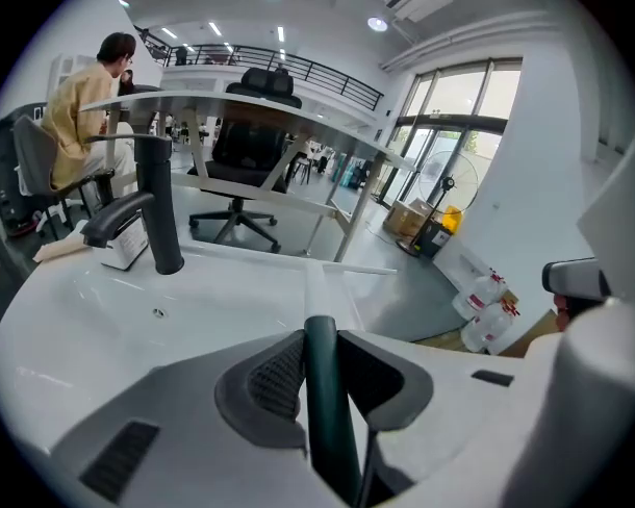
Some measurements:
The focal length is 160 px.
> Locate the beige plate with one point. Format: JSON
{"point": null}
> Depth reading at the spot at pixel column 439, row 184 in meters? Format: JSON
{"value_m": 2.45}
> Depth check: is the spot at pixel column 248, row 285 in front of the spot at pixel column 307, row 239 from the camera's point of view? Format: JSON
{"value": true}
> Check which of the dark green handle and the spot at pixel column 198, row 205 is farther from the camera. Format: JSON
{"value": "spot at pixel column 198, row 205"}
